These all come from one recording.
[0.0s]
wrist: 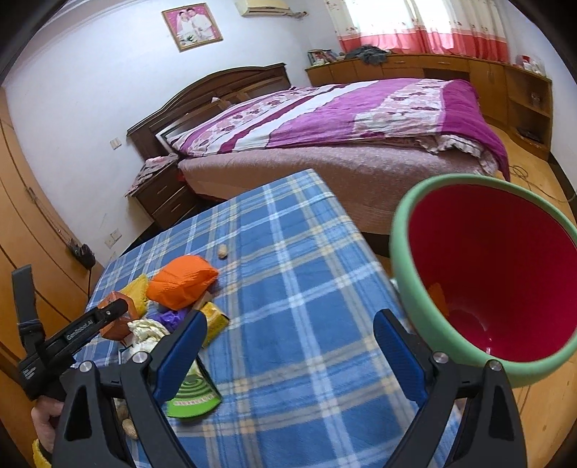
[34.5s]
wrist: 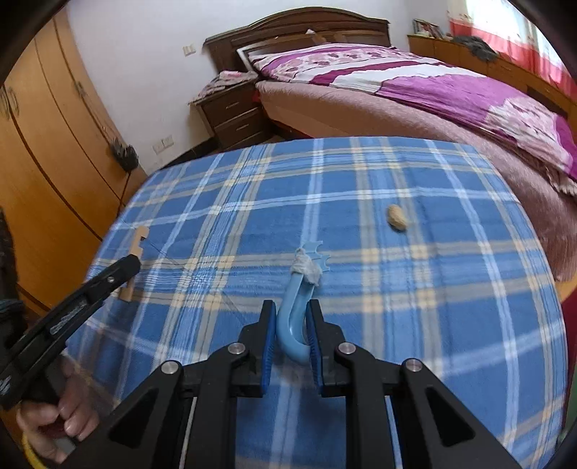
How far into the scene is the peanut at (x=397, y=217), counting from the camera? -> 162 mm.
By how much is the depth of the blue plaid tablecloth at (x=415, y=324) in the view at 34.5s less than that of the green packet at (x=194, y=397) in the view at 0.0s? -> 26 mm.
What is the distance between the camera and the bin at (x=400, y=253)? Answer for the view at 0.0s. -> 161 mm.
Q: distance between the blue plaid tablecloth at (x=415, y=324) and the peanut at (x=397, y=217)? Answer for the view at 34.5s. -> 86 mm.
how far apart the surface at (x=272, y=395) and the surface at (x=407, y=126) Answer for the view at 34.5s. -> 734 mm.
